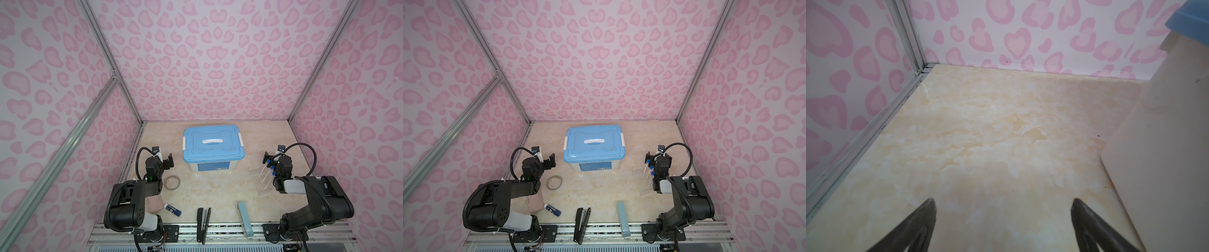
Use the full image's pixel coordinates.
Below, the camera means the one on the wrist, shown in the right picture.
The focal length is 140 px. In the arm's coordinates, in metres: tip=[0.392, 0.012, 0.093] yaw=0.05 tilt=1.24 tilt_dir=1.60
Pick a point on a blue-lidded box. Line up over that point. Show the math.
Blue-lidded box: pixel (1165, 153)
Where the gripper would land: (996, 233)
Gap right in the picture ≈ 0.158 m
Gap up in the picture ≈ 0.045 m
Picture right, in the arm's axes = (cos(yaw), sin(yaw)) = (cos(0.05), sin(0.05)) = (0.999, 0.050)
Picture up, in the arm's axes = (-sin(yaw), cos(yaw)) = (-0.050, 0.999)
Move = gap right × picture right + gap up × picture up = 0.158 × (0.999, 0.050) + 0.045 × (-0.050, 0.999) = (0.156, 0.053) m
Target = tip + move = (0.392, 0.012) + (0.156, 0.053) = (0.548, 0.065) m
Length of the move = √(0.156² + 0.053²) = 0.165 m
Lined up to begin with (within 0.02 m)? 0.165 ≥ 0.02, so no
